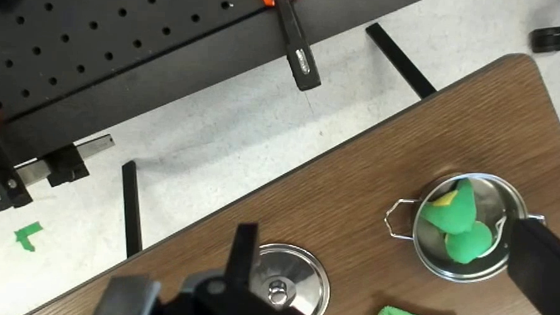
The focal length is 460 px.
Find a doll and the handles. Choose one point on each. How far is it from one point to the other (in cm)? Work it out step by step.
Doll: at (453, 214), depth ~ 40.7 cm
Handles: at (387, 218), depth ~ 43.4 cm
Offset in the image plane ~ 5.4 cm
Depth offset = 43.4 - 40.7 = 2.7 cm
Total distance = sqrt(offset in the image plane**2 + depth offset**2) = sqrt(5.4**2 + 2.7**2) = 6.0 cm
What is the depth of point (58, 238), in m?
1.188
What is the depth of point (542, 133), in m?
0.415
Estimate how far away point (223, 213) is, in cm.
42.9
